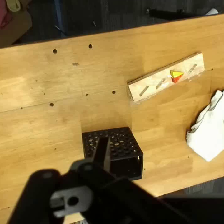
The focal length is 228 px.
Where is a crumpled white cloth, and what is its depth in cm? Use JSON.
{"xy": [215, 128], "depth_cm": 73.6}
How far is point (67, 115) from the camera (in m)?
0.59
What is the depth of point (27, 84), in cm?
52.8
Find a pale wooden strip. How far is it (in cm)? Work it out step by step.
Position in the image: (152, 85)
Edge pixels: (130, 94), (203, 61)
Apparent size = √((203 − 130)² + (94 − 61)²) = 80 px
Real size ≈ 21.7 cm
Distance from the camera = focal length × real size ÷ apparent size = 228 × 21.7 ÷ 80 = 61.8 cm
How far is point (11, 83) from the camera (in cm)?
51.8
